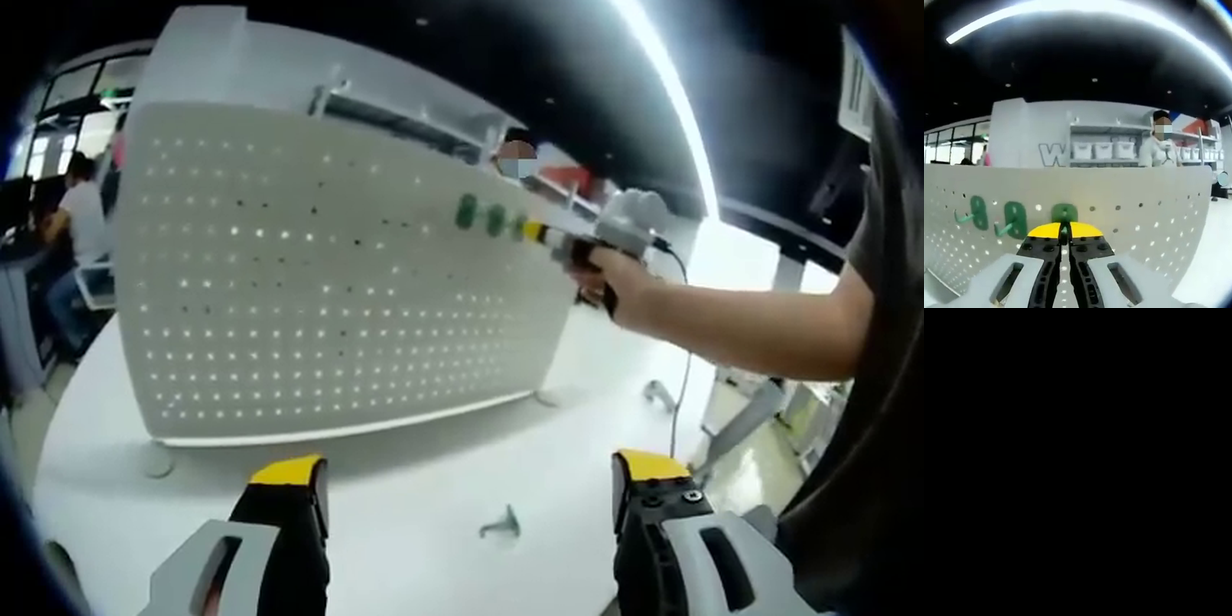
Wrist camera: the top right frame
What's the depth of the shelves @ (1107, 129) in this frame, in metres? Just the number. 2.314
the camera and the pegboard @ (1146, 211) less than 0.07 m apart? No
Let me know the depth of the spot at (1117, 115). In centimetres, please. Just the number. 274.0
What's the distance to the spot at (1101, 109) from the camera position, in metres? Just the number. 2.754
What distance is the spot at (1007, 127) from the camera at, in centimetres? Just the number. 246.1
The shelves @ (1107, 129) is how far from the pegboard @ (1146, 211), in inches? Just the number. 90.2
